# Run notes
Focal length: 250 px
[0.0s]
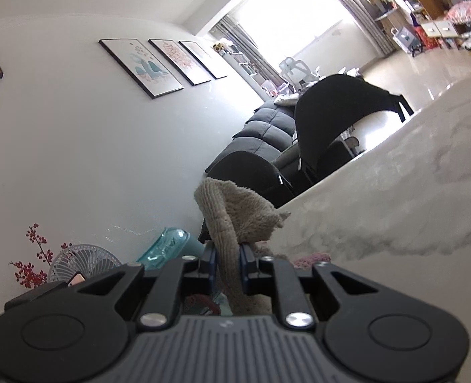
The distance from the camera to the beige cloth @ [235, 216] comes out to 0.136 m.
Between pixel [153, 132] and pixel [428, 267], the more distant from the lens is pixel [153, 132].
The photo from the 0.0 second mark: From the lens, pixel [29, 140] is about 0.706 m away.
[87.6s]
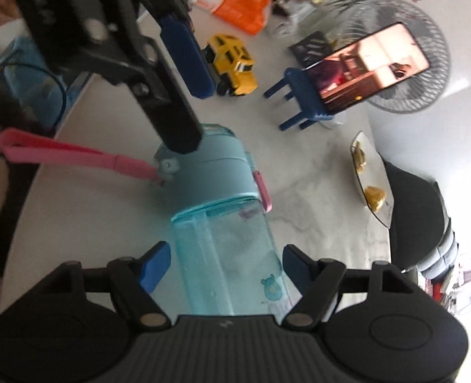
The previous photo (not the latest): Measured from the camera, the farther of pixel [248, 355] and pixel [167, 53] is pixel [167, 53].
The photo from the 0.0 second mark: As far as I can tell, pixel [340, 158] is 1.166 m from the camera.
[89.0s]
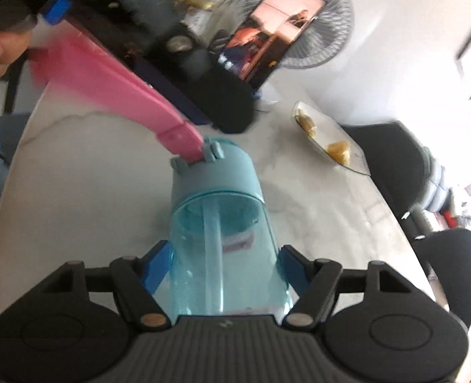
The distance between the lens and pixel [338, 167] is 0.412 m.
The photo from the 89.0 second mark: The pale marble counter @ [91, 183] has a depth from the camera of 0.174 m.
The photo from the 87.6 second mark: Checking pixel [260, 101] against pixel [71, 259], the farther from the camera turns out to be pixel [260, 101].
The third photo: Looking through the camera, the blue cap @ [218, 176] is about 0.129 m away.
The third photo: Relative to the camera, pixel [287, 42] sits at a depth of 0.248 m.
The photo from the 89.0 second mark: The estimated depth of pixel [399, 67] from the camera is 0.865 m.
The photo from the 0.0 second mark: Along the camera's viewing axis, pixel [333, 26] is 3.325 m out.
